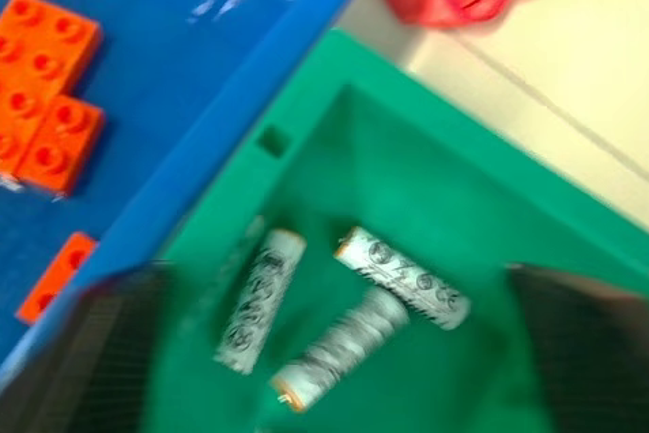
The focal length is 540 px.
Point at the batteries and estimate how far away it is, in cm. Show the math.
Location: (336, 354)
Edges: (325, 334), (354, 367)
Span in the image = √((354 − 325)² + (367 − 334)²) = 44 px
Physical span ≈ 1.4 cm
Depth = focal length × physical span ÷ span in the image = 540 × 1.4 ÷ 44 = 17.2 cm
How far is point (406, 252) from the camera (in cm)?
18.3
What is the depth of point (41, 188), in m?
0.18
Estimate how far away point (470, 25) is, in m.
0.22
